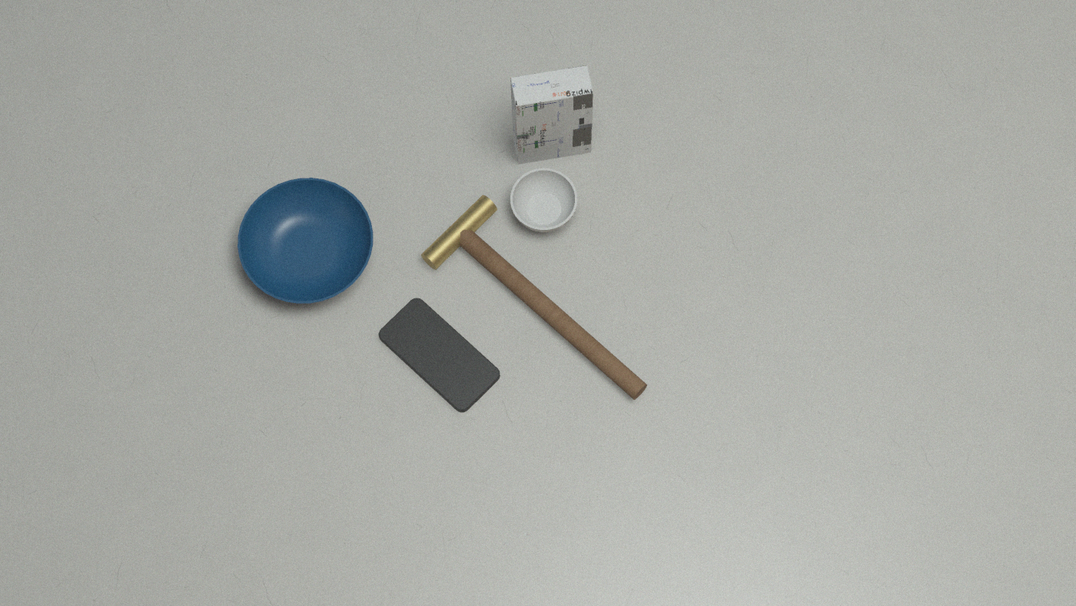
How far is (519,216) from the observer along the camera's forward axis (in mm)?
2691

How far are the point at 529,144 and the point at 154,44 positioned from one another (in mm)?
523

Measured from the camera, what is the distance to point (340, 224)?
2698mm

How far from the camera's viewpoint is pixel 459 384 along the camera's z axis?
262.3 centimetres

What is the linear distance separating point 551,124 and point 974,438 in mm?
642

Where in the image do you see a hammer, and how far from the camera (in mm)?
[526, 291], 2647 mm

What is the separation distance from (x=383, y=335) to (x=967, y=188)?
0.76m

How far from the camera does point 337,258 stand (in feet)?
8.82

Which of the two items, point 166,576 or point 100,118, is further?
point 100,118

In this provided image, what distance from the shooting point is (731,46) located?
279.1cm

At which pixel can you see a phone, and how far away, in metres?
(439,354), 2.637 metres

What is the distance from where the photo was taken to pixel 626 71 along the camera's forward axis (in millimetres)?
2780

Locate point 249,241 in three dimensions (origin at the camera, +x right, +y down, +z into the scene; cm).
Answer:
(-35.9, -7.6, 267.3)

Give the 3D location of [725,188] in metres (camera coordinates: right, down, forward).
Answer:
(0.237, -0.146, 2.721)

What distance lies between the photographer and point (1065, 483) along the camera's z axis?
2.58 m

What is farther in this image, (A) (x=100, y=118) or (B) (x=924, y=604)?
(A) (x=100, y=118)

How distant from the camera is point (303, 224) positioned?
2704mm

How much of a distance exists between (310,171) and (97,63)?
32.1cm
